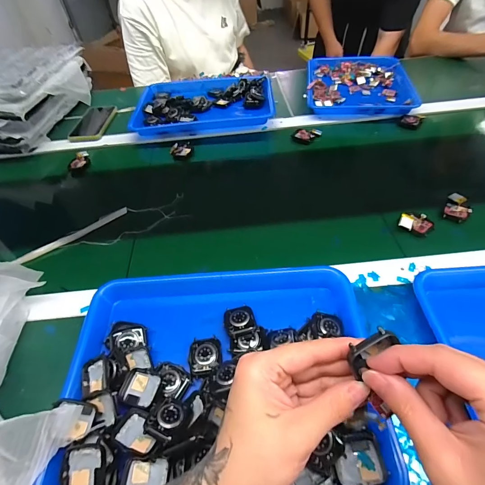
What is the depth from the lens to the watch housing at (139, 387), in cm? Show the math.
Edge pixels: (148, 371), (131, 407)
Real size parallel to the image plane ≈ 4.3 cm
Size in the image = √((148 - 131)² + (407 - 371)²) = 40 px
Focal length ≈ 310 px
Depth = focal length · real size / size in the image = 310 · 4.3 / 40 = 33.3 cm
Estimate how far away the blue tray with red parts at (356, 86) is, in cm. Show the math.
Edge pixels: (305, 93), (417, 91)
Real size parallel to the image plane ≈ 28.3 cm
Size in the image = √((417 - 305)² + (93 - 91)²) = 112 px
Depth = focal length · real size / size in the image = 310 · 28.3 / 112 = 78.3 cm
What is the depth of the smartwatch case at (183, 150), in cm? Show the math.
Edge pixels: (169, 150), (193, 150)
Real size parallel to the image plane ≈ 5.2 cm
Size in the image = 193 - 169 = 24 px
Depth = focal length · real size / size in the image = 310 · 5.2 / 24 = 67.2 cm
